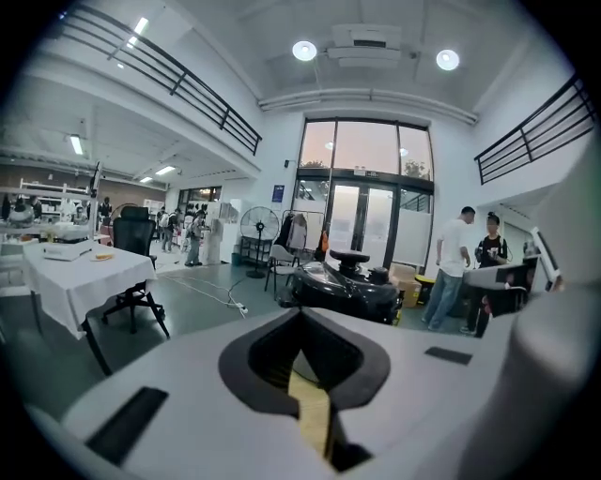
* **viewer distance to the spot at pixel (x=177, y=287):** 1.69 metres.
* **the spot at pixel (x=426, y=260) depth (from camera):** 2.63 metres.
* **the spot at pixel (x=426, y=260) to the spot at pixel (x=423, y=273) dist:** 0.32 metres.
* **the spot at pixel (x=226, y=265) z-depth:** 3.21 metres.
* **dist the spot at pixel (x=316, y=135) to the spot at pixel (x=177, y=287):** 4.70 metres.
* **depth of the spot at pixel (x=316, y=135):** 3.47 metres.
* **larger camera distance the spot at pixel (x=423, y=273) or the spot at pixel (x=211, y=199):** The spot at pixel (x=211, y=199).
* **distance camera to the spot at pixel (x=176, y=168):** 2.74 metres.
